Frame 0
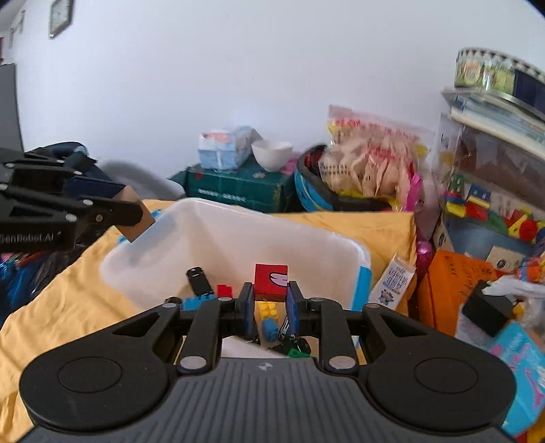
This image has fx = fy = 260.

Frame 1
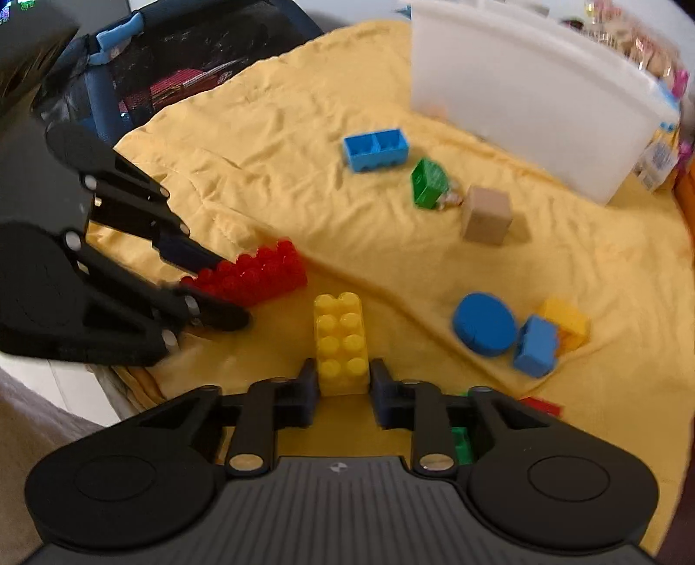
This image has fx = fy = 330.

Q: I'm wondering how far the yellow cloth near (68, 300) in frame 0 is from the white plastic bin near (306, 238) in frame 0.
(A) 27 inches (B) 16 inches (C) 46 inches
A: (B)
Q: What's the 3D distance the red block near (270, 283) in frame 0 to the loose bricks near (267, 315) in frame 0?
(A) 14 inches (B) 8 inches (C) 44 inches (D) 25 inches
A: (B)
